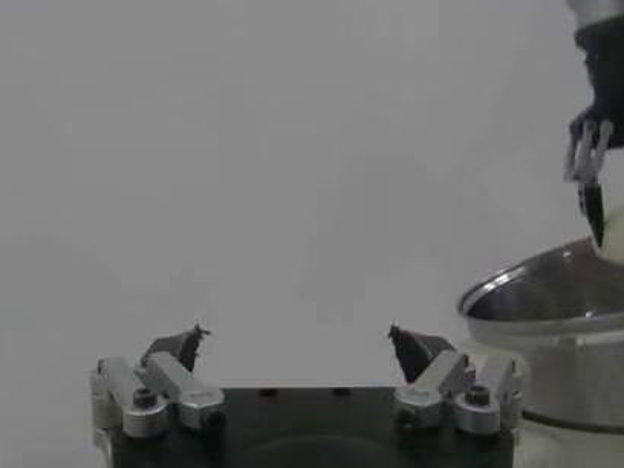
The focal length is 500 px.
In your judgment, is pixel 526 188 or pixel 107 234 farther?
pixel 526 188

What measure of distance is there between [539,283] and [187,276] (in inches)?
16.36

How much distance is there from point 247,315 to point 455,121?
0.393m

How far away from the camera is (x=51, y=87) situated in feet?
1.987

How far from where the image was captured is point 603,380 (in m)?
0.317

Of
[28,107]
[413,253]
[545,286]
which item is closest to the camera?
[545,286]

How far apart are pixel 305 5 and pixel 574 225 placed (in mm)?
483

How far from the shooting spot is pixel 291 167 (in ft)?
2.217

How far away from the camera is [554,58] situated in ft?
2.419

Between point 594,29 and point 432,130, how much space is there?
29.1cm

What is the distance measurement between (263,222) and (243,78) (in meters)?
0.193

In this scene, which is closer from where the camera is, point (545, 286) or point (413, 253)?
point (545, 286)

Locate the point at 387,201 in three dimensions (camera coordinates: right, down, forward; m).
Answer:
(0.102, -0.045, 0.701)

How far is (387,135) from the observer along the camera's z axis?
0.699 metres

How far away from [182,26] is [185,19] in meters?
0.011

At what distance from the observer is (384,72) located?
27.40 inches

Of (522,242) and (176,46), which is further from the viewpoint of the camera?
(522,242)

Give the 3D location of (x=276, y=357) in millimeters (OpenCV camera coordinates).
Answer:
(-50, 167, 687)

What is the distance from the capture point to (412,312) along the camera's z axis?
71.1 centimetres

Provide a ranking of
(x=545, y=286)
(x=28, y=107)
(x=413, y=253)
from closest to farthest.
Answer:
(x=545, y=286), (x=28, y=107), (x=413, y=253)

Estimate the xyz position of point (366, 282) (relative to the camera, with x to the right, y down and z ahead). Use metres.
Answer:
(0.073, 0.066, 0.700)

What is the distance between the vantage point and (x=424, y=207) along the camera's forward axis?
0.709m

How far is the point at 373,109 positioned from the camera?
694 millimetres
